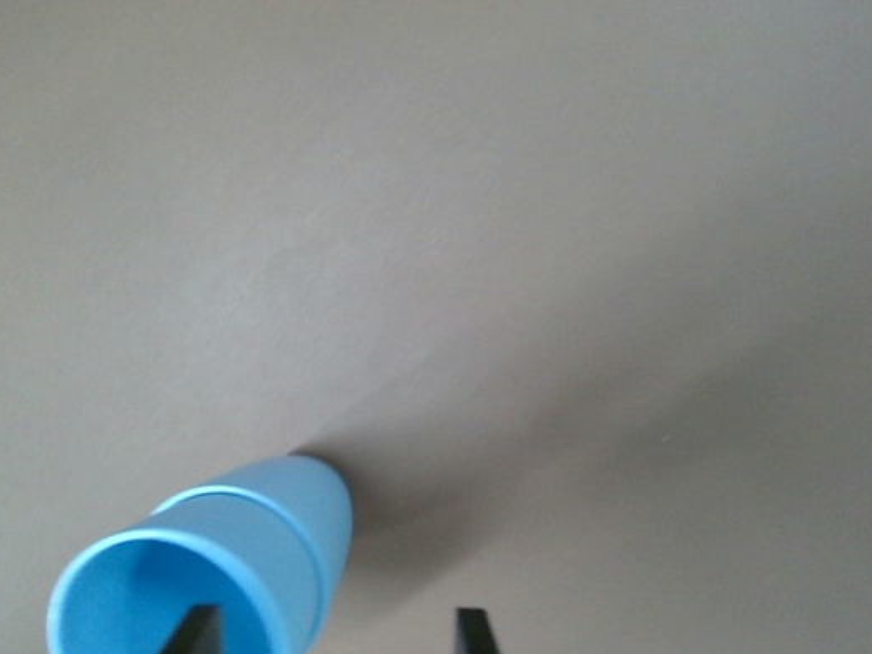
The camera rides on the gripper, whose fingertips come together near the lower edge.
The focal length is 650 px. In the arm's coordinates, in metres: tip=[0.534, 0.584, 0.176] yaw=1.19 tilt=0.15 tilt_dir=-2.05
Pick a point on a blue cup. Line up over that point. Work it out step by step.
Blue cup: pixel (252, 544)
Spot straight below the gripper: (411, 483)
Error right in the image ≈ -0.034 m
Error up in the image ≈ 0.013 m, after correcting for the viewing angle (in raw pixels, the point is below the landing spot)
Image right, in the arm's axes = (cos(yaw), sin(yaw)) = (cos(1.19), sin(1.19)) = (0.372, 0.928)
Image up, in the arm's axes = (-sin(yaw), cos(yaw)) = (-0.928, 0.372)
Move = error right × image right + error up × image up = -0.034 × (0.372, 0.928) + 0.013 × (-0.928, 0.372) = (-0.025, -0.027) m
New position = tip + move = (0.534, 0.584) + (-0.025, -0.027) = (0.509, 0.557) m
Length of the move = √((-0.025)² + (-0.027)²) = 0.037 m
Lined up to begin with (within 0.02 m)? 0.037 ≥ 0.02, so no
